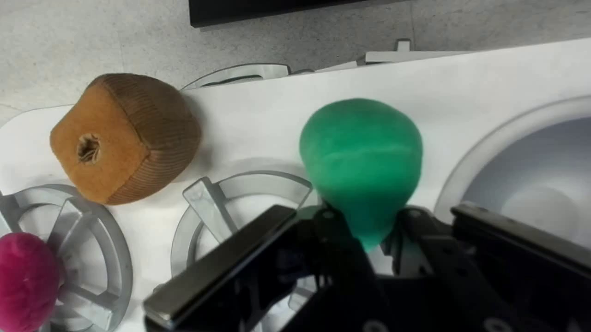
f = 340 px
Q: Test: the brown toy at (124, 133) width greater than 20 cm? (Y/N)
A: N
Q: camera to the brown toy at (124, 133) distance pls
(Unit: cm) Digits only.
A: 18.4
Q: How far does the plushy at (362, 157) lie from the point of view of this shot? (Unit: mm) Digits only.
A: 129
